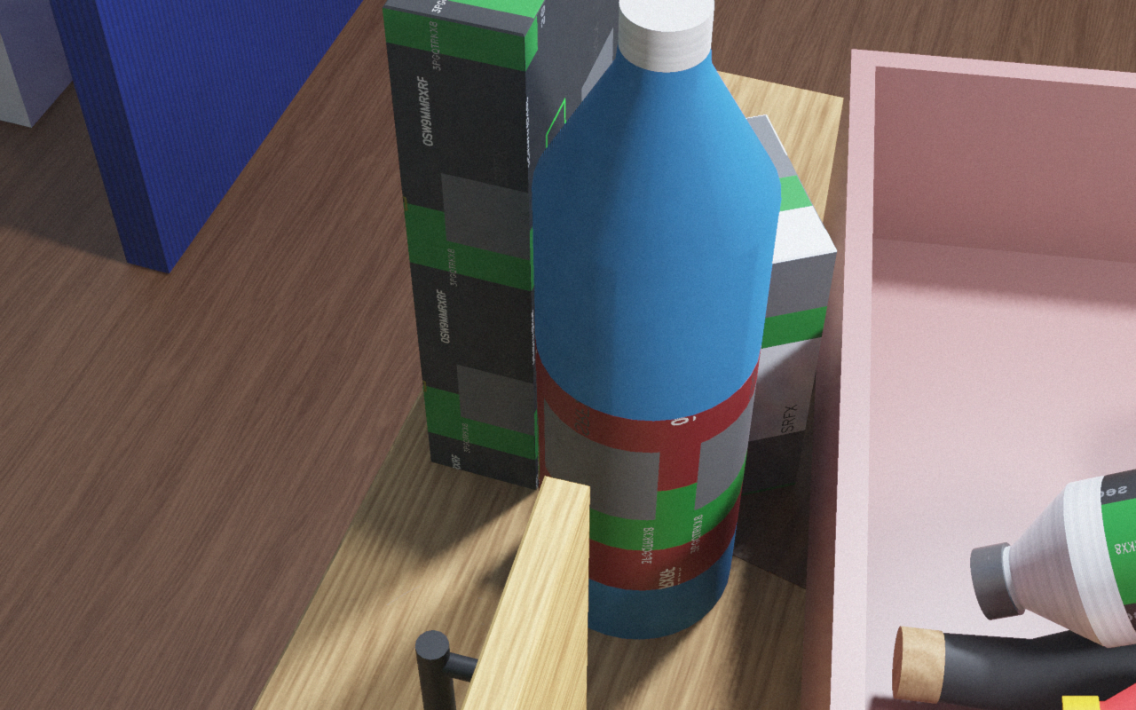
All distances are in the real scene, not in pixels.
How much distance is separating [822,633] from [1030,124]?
0.318 m

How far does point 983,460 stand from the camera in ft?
2.526

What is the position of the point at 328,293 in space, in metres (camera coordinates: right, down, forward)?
(-0.278, -0.072, 1.848)

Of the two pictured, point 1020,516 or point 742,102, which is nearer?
point 1020,516

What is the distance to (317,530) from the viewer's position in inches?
64.09

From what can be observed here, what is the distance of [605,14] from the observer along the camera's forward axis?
66.6cm

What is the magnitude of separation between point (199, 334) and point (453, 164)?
1.247 meters

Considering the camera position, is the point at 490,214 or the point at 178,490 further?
the point at 178,490

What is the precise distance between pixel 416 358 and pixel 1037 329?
1042 mm

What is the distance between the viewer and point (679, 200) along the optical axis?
0.523 meters

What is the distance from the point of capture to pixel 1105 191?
2.701 ft

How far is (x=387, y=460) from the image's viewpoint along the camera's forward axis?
0.774m

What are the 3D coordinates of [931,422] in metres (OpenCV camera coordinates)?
(0.180, 0.033, 0.786)

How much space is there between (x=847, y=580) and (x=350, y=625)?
24.0 centimetres

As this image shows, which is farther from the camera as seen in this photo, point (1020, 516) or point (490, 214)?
point (1020, 516)

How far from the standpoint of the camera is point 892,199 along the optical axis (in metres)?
0.847

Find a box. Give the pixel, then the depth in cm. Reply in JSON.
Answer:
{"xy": [477, 201], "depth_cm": 62.8}

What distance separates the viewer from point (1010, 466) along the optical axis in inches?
30.22
